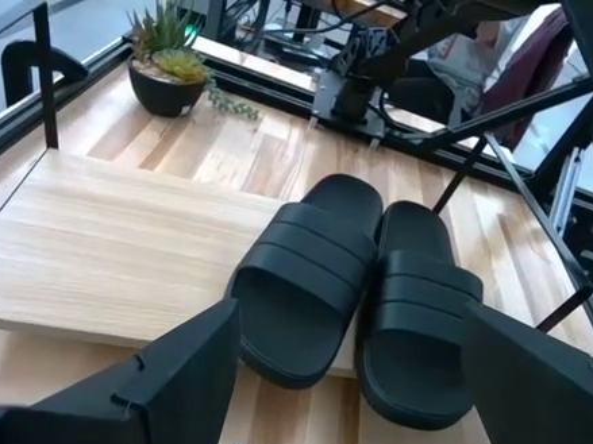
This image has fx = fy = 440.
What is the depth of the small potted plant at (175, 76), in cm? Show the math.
Actual span ≈ 10.3 cm
Edges: (139, 101), (202, 59)
Apparent span = √((202 - 139)² + (101 - 59)²) = 76 px
Depth = focal length × actual span / apparent span = 440 × 10.3 / 76 = 59.6 cm
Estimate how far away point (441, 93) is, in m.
0.69
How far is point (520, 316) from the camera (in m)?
0.54
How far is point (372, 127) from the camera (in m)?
0.74
